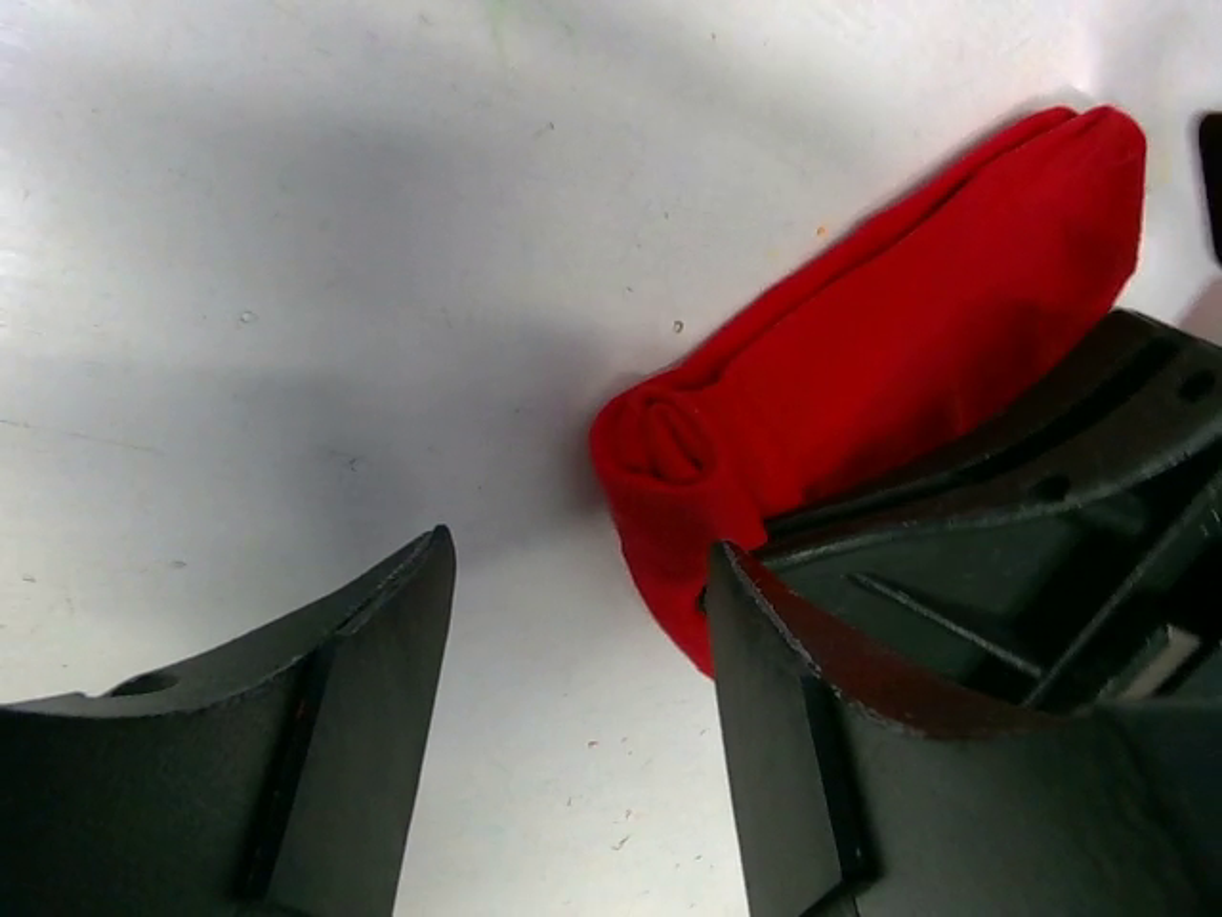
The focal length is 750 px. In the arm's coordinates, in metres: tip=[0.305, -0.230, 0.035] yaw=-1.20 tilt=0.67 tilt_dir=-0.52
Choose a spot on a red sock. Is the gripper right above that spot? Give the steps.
Red sock: pixel (909, 333)
Going straight down, the gripper lands at: (522, 495)
Error right in the image ≈ 0.104 m
Error up in the image ≈ 0.026 m
Image right, in the arm's axes = (cos(yaw), sin(yaw)) = (cos(-1.20), sin(-1.20)) = (0.362, -0.932)
Image up, in the arm's axes = (-sin(yaw), cos(yaw)) = (0.932, 0.362)
Move = error right · image right + error up · image up = 0.104 · (0.362, -0.932) + 0.026 · (0.932, 0.362) = (0.062, -0.088) m
New position = tip + move = (0.305, -0.230) + (0.062, -0.088) = (0.367, -0.318) m
Length of the move = √(0.062² + (-0.088)²) = 0.108 m
Lined up (within 0.02 m)? 0.108 ≥ 0.02, so no
